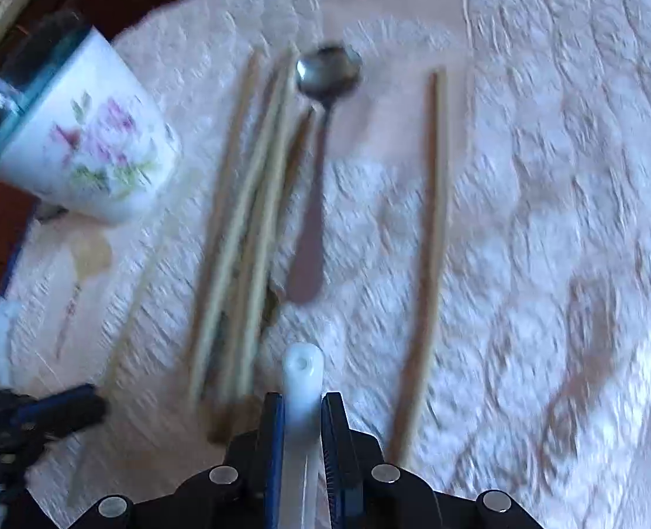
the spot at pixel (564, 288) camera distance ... 0.112 meters.
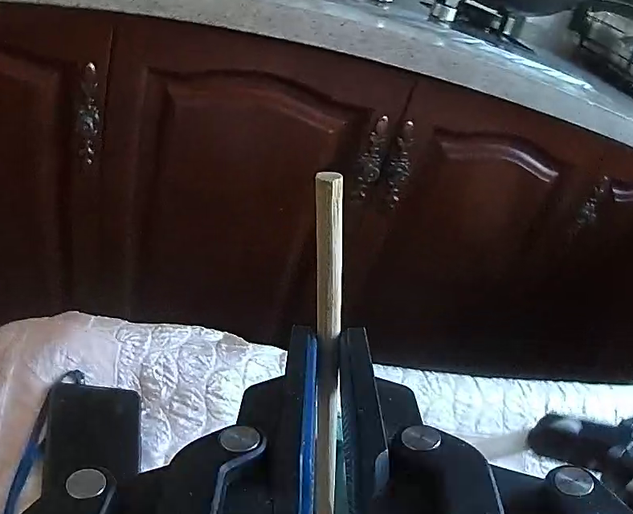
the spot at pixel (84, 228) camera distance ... 0.692 meters.
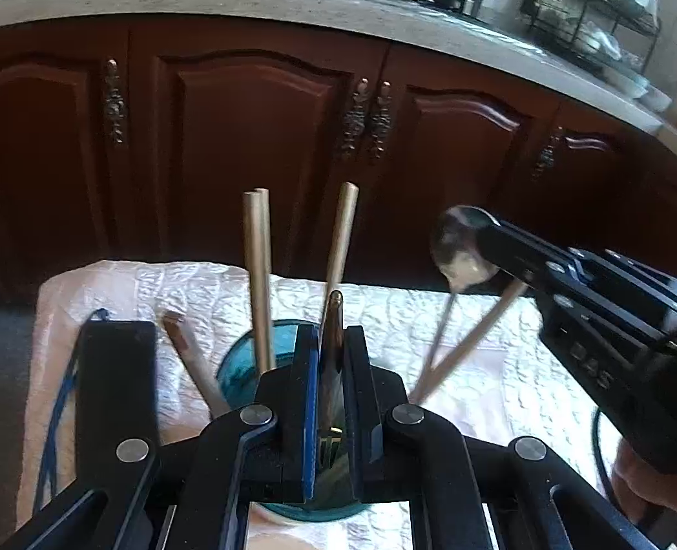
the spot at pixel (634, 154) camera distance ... 0.797 meters.
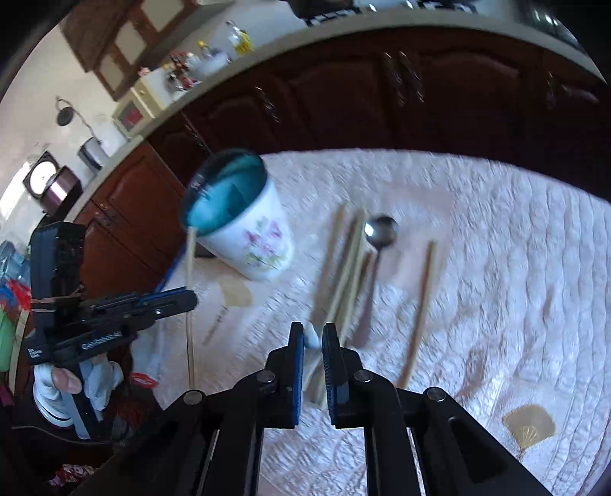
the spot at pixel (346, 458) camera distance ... 0.155 meters.
